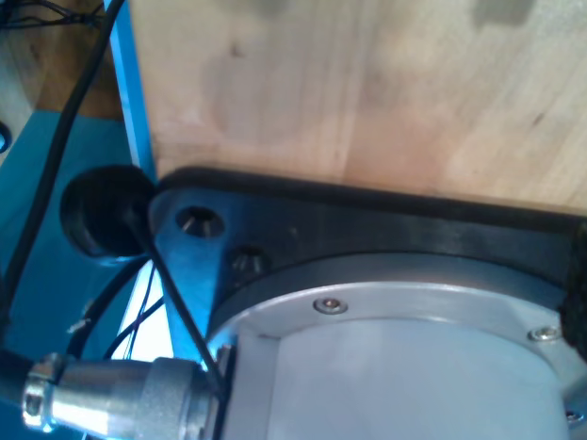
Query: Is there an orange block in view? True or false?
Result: False
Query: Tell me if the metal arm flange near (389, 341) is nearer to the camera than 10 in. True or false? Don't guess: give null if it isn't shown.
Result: True
